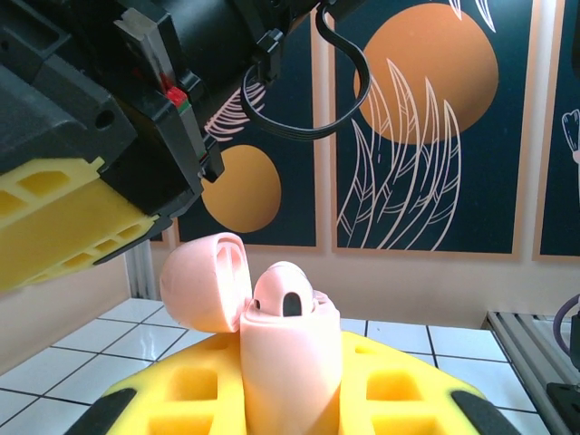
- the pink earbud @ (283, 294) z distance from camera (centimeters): 6.8
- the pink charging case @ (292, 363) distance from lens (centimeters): 6.2
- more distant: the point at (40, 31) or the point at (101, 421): point at (40, 31)
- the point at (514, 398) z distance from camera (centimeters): 42.9
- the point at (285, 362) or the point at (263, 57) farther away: point at (263, 57)
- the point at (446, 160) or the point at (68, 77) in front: point at (68, 77)
